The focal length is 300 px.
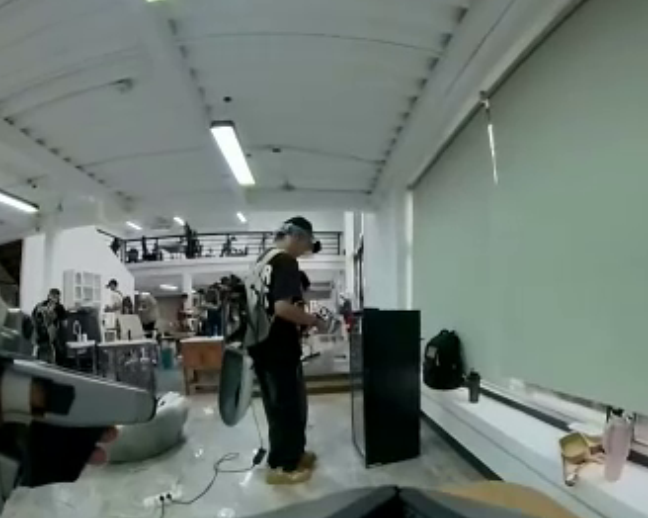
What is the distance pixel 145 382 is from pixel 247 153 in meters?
3.61

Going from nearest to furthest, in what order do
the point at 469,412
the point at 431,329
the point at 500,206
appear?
the point at 469,412
the point at 500,206
the point at 431,329

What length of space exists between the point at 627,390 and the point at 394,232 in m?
3.10

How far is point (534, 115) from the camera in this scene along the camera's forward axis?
140.5 centimetres

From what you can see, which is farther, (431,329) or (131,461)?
(431,329)

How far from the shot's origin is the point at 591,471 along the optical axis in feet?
2.02

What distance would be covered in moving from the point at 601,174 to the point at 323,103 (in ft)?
7.78

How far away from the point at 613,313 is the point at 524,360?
2.098 ft

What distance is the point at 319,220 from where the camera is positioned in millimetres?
6236

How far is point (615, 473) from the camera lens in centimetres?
53.1

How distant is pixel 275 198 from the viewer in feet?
15.19

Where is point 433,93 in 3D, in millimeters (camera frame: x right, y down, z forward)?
(810, -1385, 2297)

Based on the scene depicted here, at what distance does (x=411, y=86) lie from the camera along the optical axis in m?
2.43

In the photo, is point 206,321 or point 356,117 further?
point 206,321

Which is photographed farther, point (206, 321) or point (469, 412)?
point (206, 321)

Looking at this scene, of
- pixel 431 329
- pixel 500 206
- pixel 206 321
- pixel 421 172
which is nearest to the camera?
pixel 500 206

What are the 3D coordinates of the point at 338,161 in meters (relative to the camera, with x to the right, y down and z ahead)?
(0.156, -1.210, 3.796)

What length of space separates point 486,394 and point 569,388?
89.0 centimetres

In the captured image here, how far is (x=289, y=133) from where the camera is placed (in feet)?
10.57

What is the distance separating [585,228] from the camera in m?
1.02

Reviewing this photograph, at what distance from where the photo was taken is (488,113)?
188.9cm

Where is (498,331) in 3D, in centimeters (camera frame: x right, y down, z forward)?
(109.6, 41.9, 162.5)

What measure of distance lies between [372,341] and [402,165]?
7.501 ft
